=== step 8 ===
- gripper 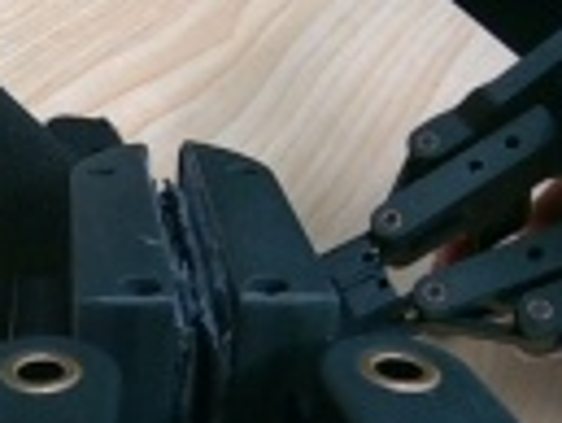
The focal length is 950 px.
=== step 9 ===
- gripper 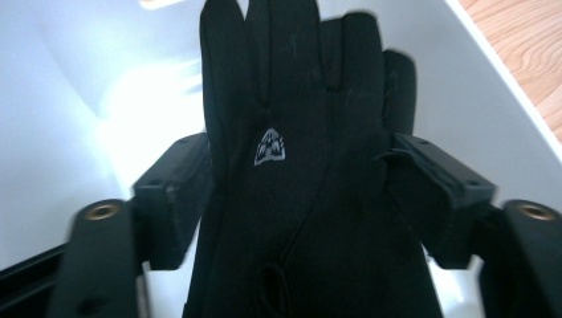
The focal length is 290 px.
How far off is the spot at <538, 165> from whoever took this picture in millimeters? 225
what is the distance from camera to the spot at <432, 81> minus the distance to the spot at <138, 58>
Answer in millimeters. 36
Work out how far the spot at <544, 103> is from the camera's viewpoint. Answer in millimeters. 242
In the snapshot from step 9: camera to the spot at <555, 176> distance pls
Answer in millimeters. 223
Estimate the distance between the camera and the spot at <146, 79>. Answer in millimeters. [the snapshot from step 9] 209
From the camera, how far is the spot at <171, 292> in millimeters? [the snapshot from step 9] 174
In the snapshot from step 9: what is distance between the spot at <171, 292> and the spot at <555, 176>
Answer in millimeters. 292
